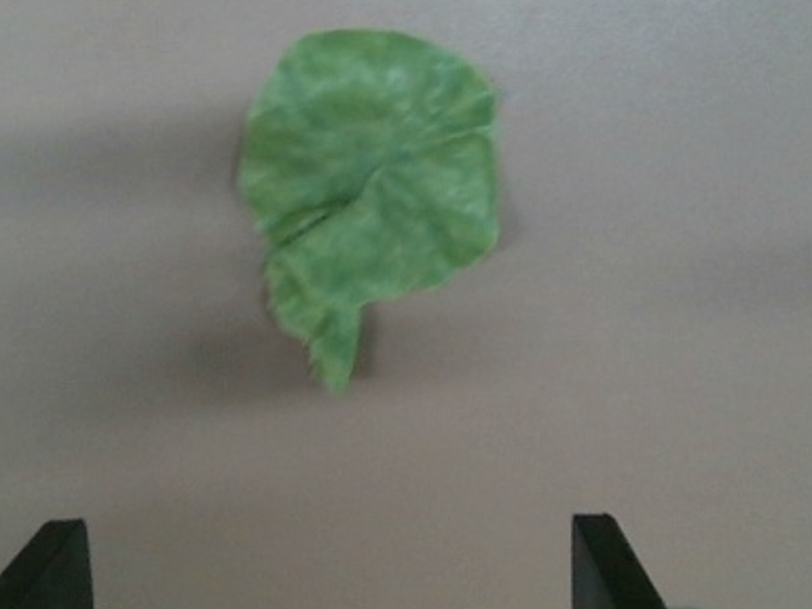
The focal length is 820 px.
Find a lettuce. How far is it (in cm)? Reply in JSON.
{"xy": [366, 191], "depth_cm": 33.4}
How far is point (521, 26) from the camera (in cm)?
32.1
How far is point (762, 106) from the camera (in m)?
0.33
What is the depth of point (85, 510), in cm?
37.2
